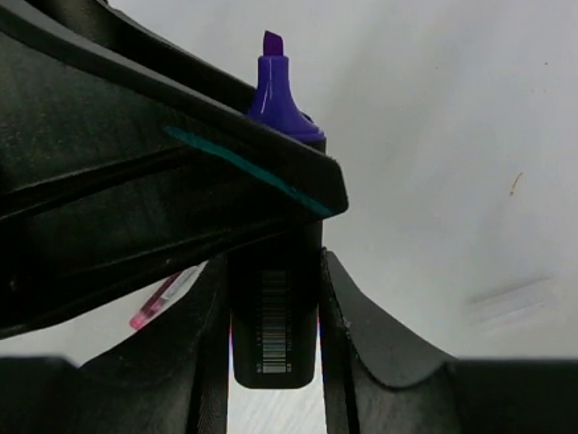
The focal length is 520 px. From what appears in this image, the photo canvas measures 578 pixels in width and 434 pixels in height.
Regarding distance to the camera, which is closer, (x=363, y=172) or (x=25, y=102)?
(x=25, y=102)

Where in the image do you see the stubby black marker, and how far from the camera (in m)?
(275, 331), 0.134 m

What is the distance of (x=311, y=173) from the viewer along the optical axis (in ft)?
0.370

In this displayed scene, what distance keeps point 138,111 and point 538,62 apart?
0.247 meters

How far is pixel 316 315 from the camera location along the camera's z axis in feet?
0.449

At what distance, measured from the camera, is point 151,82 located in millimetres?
98

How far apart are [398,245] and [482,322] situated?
0.057 metres

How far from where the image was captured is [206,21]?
0.363 m

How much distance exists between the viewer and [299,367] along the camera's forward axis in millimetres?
138

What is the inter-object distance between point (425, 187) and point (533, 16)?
0.112 m

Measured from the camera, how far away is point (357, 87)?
0.311m

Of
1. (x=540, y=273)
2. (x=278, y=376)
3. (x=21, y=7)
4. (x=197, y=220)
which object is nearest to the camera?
(x=21, y=7)

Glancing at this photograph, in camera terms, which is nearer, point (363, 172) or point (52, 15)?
point (52, 15)

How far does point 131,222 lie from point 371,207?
202mm

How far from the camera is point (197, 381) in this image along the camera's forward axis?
76 mm

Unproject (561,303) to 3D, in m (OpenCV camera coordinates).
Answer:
(0.131, 0.042, 0.251)

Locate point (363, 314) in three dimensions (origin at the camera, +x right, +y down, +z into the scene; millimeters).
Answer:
(14, 18, 100)

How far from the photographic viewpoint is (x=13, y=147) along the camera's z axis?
101 mm
